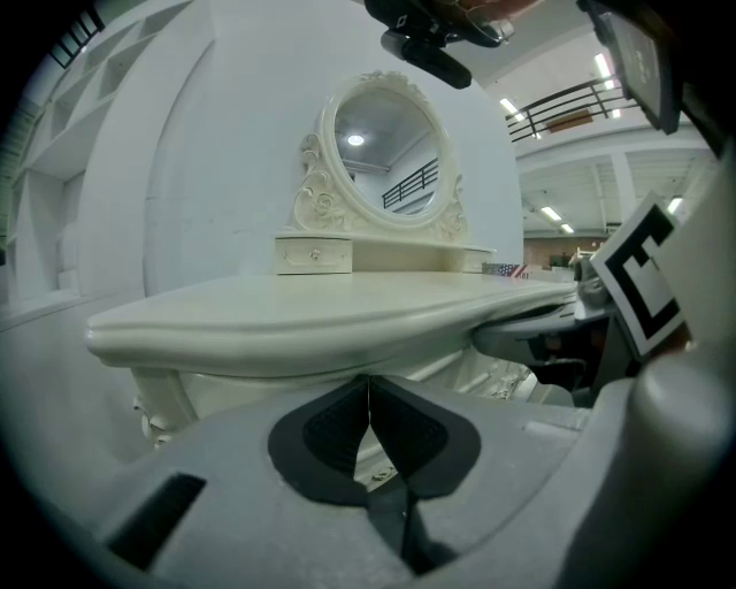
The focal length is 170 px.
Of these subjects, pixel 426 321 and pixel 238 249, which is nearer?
pixel 426 321

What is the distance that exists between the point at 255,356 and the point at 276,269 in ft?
1.048

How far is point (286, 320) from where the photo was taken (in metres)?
0.078

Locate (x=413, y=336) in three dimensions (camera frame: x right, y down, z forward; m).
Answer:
(0.026, 0.026, 0.098)

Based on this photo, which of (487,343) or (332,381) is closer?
(332,381)

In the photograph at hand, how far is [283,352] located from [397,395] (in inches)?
2.29

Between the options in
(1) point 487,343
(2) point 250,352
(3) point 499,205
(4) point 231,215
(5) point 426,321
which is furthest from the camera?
(3) point 499,205

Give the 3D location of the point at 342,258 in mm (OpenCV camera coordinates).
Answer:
(-60, -77, 384)

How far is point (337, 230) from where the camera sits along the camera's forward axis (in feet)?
1.562

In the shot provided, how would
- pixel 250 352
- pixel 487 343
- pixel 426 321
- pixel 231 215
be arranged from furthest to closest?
pixel 231 215 > pixel 487 343 > pixel 426 321 > pixel 250 352

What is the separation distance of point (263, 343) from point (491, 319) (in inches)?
7.47

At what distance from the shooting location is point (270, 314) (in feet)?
0.308

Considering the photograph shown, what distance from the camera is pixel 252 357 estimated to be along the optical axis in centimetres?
6.9

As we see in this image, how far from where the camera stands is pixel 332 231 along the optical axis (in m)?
0.472

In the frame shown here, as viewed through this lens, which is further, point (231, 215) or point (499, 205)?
point (499, 205)

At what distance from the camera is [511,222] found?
83.8 cm

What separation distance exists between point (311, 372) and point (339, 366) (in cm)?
1.5

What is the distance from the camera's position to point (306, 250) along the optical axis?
0.344 meters

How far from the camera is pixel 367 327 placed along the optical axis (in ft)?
0.287

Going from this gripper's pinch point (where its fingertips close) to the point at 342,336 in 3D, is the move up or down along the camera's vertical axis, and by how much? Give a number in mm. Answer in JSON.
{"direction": "up", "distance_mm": 32}

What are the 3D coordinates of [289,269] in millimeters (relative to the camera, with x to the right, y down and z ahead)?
(-167, -48, 344)

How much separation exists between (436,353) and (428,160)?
78.5 cm

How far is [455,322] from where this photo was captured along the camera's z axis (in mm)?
116

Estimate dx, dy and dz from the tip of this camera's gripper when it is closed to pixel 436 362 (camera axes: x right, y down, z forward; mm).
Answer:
(51, 8, 30)

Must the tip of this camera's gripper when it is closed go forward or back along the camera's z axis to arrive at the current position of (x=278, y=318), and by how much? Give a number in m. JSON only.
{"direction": "back", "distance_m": 0.030}

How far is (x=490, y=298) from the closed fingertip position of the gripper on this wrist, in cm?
12.3

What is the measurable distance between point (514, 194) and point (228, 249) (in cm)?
149.6
